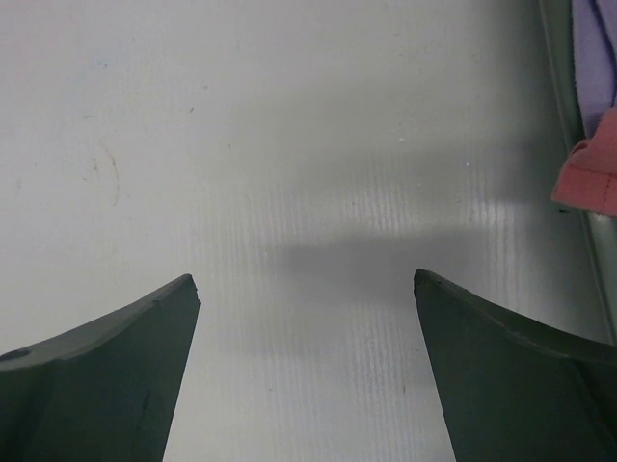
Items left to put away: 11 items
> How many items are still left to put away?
11 items
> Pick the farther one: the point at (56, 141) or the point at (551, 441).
The point at (56, 141), I'd say.
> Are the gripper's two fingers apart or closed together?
The two fingers are apart, with a gap between them.
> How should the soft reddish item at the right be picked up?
Gently pinch its edge
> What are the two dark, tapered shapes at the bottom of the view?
They are the fingers of the gripper.
